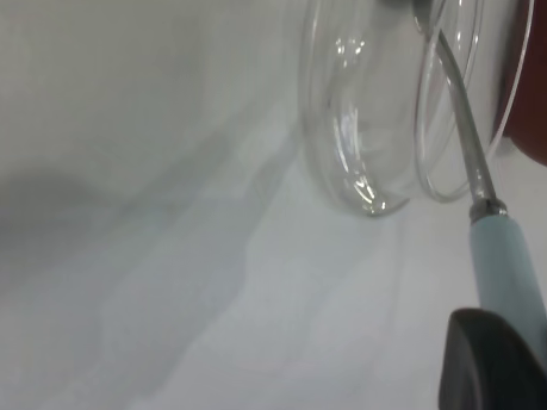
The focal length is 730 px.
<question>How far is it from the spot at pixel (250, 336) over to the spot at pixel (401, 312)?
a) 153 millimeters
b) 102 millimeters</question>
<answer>b) 102 millimeters</answer>
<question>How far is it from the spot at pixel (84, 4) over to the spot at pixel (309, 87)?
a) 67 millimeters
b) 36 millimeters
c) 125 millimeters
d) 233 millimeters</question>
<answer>a) 67 millimeters</answer>
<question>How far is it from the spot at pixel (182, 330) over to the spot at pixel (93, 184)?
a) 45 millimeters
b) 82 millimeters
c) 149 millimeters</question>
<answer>a) 45 millimeters</answer>
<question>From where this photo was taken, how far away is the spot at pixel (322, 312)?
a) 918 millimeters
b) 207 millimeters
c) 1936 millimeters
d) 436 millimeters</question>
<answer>b) 207 millimeters</answer>
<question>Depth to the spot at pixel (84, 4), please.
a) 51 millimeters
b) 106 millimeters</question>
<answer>b) 106 millimeters</answer>
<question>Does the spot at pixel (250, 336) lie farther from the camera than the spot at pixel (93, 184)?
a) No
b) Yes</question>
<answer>b) Yes</answer>
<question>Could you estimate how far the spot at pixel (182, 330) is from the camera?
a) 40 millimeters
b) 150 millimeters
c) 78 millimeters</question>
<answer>b) 150 millimeters</answer>
